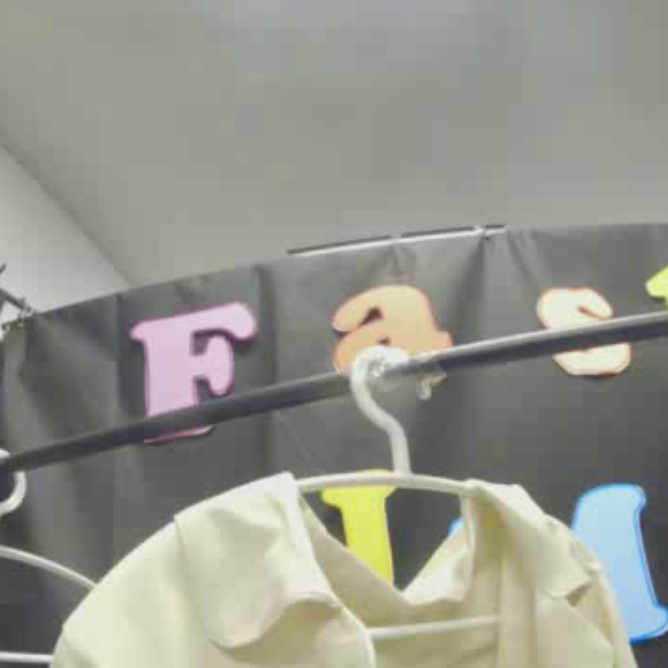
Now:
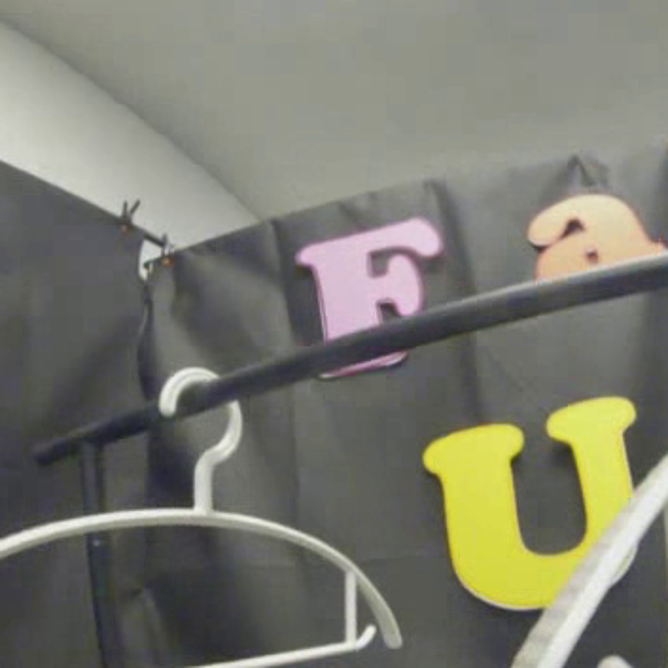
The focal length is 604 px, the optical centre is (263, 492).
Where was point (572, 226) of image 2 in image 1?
[372, 314]
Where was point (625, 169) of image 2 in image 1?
[434, 259]
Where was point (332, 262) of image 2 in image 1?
[160, 338]
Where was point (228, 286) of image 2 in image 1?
[70, 354]
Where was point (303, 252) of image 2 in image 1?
[138, 328]
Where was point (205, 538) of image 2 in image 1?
[30, 577]
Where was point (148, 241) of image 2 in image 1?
[9, 303]
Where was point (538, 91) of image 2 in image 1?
[401, 173]
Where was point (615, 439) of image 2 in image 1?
[378, 506]
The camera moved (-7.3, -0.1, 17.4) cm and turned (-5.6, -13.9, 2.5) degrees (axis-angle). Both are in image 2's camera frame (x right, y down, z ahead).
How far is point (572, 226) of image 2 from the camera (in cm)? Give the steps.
Match in image 1: (372, 314)
Lens distortion: too large to triangulate
Depth: about 90.9 cm
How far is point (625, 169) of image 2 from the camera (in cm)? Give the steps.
Match in image 1: (434, 259)
Lens distortion: too large to triangulate
Depth: about 87.7 cm
